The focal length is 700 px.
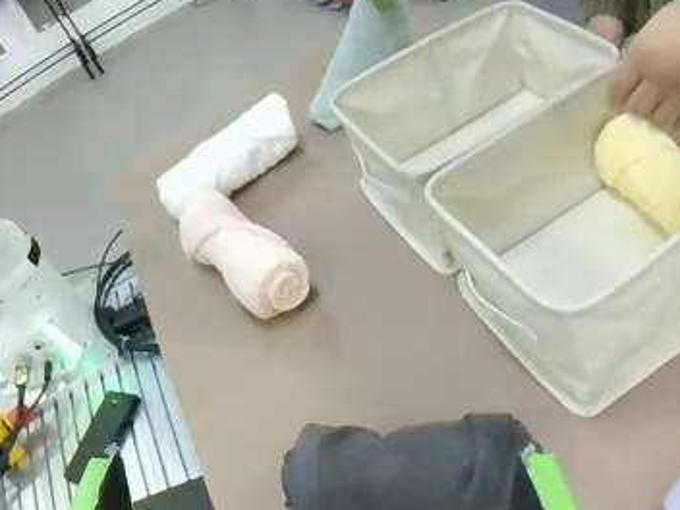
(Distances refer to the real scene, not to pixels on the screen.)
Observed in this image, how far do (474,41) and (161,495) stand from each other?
0.692 m

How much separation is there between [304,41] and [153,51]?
44.84 inches

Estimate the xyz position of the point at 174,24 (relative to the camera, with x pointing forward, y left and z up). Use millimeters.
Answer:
(4113, 1011, 1440)

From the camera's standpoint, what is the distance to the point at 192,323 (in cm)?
83.0

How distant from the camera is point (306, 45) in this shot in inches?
128.55

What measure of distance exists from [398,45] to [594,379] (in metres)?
0.601

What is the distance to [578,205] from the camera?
740mm

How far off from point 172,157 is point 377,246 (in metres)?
0.473

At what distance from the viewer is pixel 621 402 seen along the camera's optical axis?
1.868ft

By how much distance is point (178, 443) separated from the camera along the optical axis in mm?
899

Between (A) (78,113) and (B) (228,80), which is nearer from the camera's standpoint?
(B) (228,80)

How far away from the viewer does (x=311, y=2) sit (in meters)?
3.591

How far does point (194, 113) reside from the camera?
3.167 metres

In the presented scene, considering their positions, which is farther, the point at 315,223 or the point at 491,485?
the point at 315,223

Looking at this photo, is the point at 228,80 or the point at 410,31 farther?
the point at 228,80

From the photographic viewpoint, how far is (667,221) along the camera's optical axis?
62.6 cm

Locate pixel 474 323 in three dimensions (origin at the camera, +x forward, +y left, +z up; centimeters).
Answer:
(68.7, -13.4, -6.8)

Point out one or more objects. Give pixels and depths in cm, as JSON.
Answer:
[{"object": "grey roll", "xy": [412, 468], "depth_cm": 51.6}]
